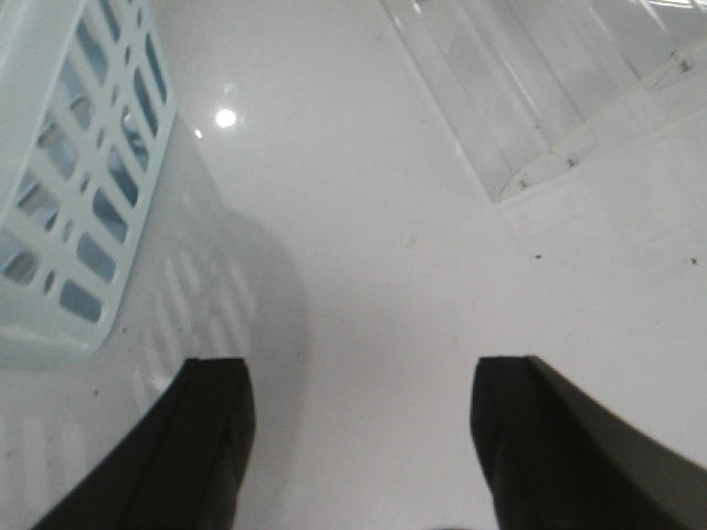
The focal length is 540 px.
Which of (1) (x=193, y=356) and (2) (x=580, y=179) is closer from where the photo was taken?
(1) (x=193, y=356)

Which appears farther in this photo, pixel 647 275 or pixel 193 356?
pixel 647 275

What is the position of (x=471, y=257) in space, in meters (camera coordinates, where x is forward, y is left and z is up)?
(0.305, -0.068, -0.003)

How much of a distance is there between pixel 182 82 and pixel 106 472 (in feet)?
0.963

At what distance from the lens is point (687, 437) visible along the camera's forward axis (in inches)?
11.09

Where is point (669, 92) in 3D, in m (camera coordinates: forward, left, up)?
(0.345, -0.201, 0.101)

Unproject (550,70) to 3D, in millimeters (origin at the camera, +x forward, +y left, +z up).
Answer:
(346, -127, 115)

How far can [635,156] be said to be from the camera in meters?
0.330

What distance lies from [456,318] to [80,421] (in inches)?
7.80

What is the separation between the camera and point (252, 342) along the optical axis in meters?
0.286

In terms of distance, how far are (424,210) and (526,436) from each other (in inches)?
9.01

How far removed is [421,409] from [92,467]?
0.164m

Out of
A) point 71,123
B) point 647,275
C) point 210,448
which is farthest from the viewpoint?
point 647,275

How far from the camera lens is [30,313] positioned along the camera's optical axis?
0.191 m

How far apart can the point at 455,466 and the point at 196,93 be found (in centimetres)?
25.6

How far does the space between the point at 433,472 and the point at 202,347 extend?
0.133 m

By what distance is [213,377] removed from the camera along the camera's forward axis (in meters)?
0.103

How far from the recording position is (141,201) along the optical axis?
28.0 cm

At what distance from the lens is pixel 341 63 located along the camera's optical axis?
341 millimetres

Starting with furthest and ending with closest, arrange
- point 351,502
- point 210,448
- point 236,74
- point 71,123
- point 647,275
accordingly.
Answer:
1. point 236,74
2. point 647,275
3. point 351,502
4. point 71,123
5. point 210,448

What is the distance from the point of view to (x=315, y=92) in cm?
33.4

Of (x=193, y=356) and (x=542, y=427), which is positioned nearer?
(x=542, y=427)

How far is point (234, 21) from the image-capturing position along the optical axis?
347 millimetres
